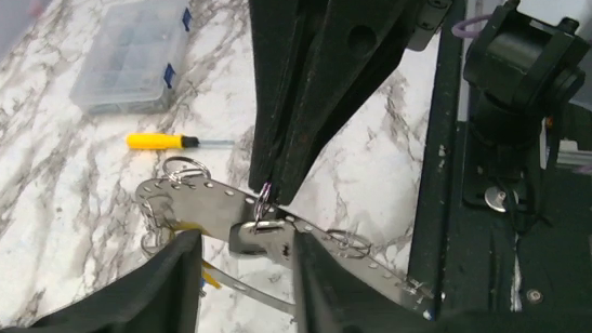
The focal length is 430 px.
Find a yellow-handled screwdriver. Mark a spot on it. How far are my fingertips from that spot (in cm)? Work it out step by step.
Where the fingertips would meet: pixel (247, 241), depth ≈ 14.9 cm
Yellow-handled screwdriver: pixel (148, 142), depth ≈ 53.9 cm
Forward = object depth - fingertip depth = 53.9 - 14.9 = 39.0 cm
Right of the fingertips ≈ -14.3 cm
Down from the fingertips ≈ -7.7 cm
Straight-line distance = sqrt(forward^2 + right^2 + down^2) = sqrt(39.0^2 + (-14.3)^2 + (-7.7)^2) = 42.2 cm
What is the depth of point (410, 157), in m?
0.469
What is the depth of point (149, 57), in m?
0.589
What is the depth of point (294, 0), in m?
0.115
